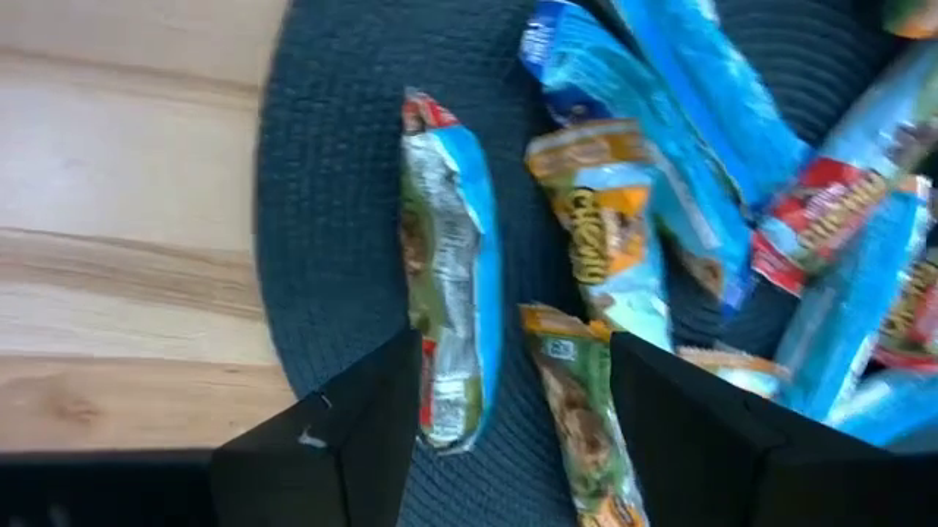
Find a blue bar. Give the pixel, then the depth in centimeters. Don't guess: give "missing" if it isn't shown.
(447, 278), 15.2 centimetres
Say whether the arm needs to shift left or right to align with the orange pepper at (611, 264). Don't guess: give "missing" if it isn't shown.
missing
